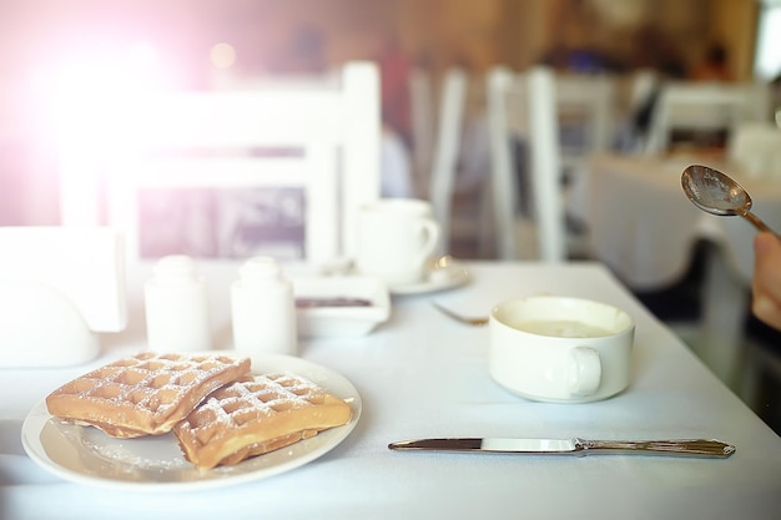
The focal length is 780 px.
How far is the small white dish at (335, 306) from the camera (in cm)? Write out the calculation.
Endpoints: (296, 307), (391, 305)
Actual size ≈ 7.9 cm
Size in the image = √((391 - 296)² + (307 - 305)²) = 95 px
Depth = focal length × actual size / size in the image = 780 × 7.9 / 95 = 64.9 cm
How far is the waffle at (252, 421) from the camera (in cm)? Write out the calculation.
Endpoints: (185, 458), (343, 399)
Actual size ≈ 8.8 cm
Size in the image = √((343 - 185)² + (458 - 399)²) = 169 px
Depth = focal length × actual size / size in the image = 780 × 8.8 / 169 = 40.6 cm
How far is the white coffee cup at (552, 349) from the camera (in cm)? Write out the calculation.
Endpoints: (488, 349), (633, 349)
Actual size ≈ 9.0 cm
Size in the image = 633 - 488 = 145 px
Depth = focal length × actual size / size in the image = 780 × 9.0 / 145 = 48.4 cm
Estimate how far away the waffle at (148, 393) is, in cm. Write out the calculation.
Endpoints: (45, 400), (248, 374)
Actual size ≈ 11.1 cm
Size in the image = √((248 - 45)² + (400 - 374)²) = 205 px
Depth = focal length × actual size / size in the image = 780 × 11.1 / 205 = 42.2 cm
